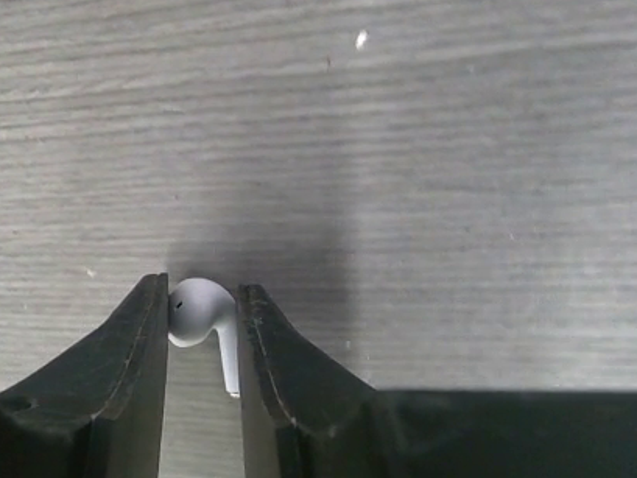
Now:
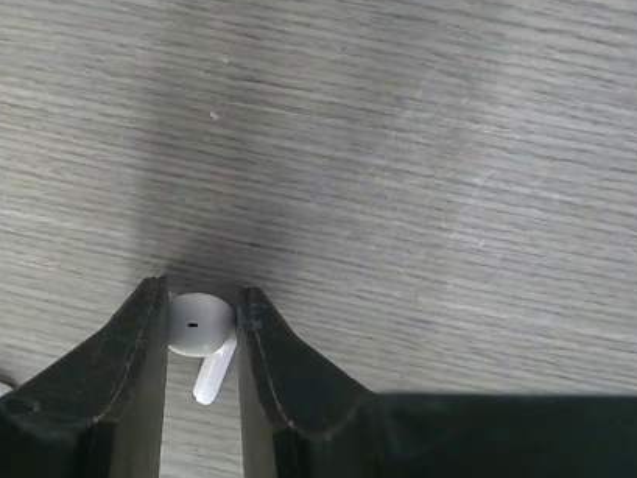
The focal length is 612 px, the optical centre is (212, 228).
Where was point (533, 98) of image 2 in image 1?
[347, 201]
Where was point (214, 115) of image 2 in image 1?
[90, 273]
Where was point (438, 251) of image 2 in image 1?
hidden
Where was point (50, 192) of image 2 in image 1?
out of view
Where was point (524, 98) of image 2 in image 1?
[339, 203]
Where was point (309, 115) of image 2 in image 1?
[163, 258]
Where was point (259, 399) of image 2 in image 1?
on the gripper
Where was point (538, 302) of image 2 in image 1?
hidden
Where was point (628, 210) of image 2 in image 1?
[479, 286]
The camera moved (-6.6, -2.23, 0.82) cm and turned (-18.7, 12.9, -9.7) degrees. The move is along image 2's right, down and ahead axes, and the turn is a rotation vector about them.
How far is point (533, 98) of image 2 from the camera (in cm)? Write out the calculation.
Same point in image 1: (347, 201)
Lens distortion: small
With the camera's turn undone = (347, 201) rotated by (18.7, -12.9, 9.7) degrees = (231, 7)
Parallax in x = 231 - 533 = -302 px
Pixels from centre = 231 - 212 = 19 px
Depth = (focal length * move right - pixels from centre * move ahead) / parallax = (612 * (-6.6) - 19 * 0.82) / (-302) = (-4039.2 - 15.58) / (-302) = -4054.78 / (-302) = 13.4 cm
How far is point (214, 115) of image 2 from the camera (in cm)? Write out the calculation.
Same point in image 1: (90, 273)
Lens distortion: small
With the camera's turn undone = (90, 273) rotated by (18.7, -12.9, 9.7) degrees = (-60, 28)
Parallax in x = -60 - 214 = -274 px
Pixels from centre = -60 - 212 = -272 px
Depth = (focal length * move right - pixels from centre * move ahead) / parallax = (612 * (-6.6) - (-272) * 0.82) / (-274) = (-4039.2 - (-223.04)) / (-274) = -3816.16 / (-274) = 13.9 cm
